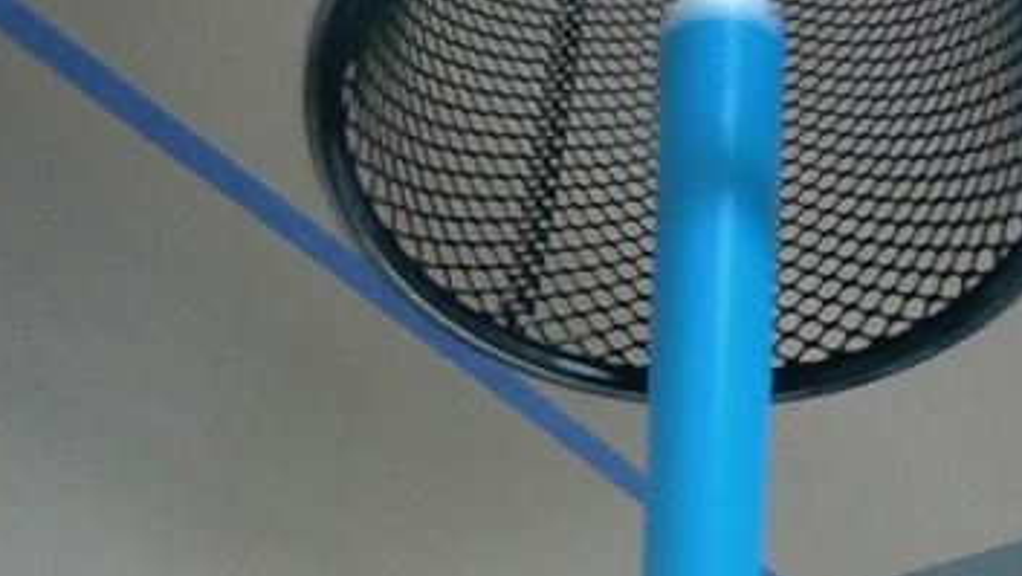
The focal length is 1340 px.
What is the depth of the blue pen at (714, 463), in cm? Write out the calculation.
Real size ~ 1.2 cm
Opposite edges: (649, 461), (768, 466)
Size in the image = sqrt((768 - 649)**2 + (466 - 461)**2) = 119 px
Depth = focal length * real size / size in the image = 1340 * 1.2 / 119 = 13.5 cm
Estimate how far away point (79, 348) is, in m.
0.357
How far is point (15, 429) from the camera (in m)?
0.393
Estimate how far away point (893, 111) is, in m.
0.187
